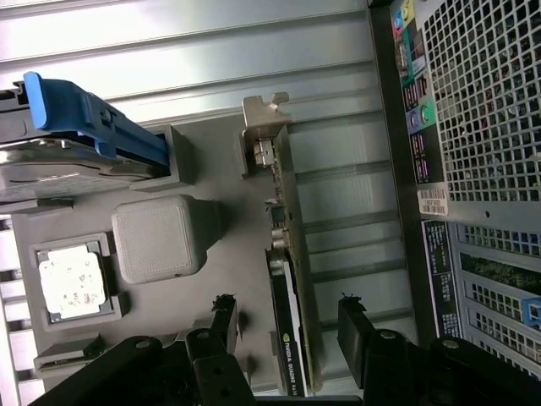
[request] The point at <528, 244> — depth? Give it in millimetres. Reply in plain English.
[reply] The estimated depth of the point at <528, 244> from the camera is 158 millimetres.
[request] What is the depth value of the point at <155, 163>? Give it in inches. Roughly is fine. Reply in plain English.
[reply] The depth of the point at <155, 163> is 8 inches.
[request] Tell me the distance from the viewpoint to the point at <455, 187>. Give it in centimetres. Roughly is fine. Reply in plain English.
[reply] From the viewpoint of this photo, the point at <455, 187> is 20 centimetres away.
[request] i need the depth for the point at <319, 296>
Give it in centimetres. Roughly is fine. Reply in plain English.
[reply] The distance between the lens and the point at <319, 296> is 26 centimetres.
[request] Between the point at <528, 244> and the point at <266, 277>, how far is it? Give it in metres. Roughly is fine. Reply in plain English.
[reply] As the crow flies, the point at <266, 277> to the point at <528, 244> is 0.16 metres.
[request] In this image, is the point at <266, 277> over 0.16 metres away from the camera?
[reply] Yes.
